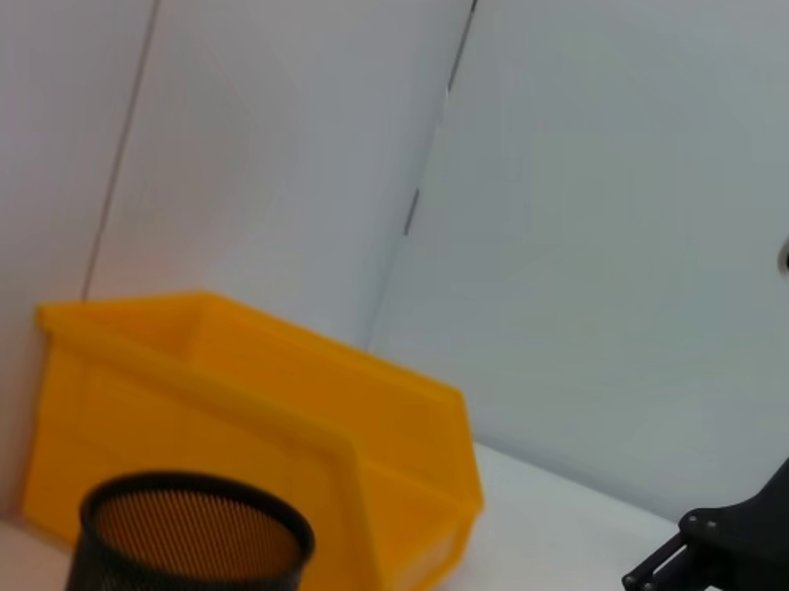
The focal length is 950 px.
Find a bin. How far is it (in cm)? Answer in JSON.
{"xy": [251, 449], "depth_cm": 45.3}
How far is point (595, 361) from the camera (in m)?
0.857
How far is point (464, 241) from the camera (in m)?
0.882
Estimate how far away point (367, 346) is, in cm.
91.7
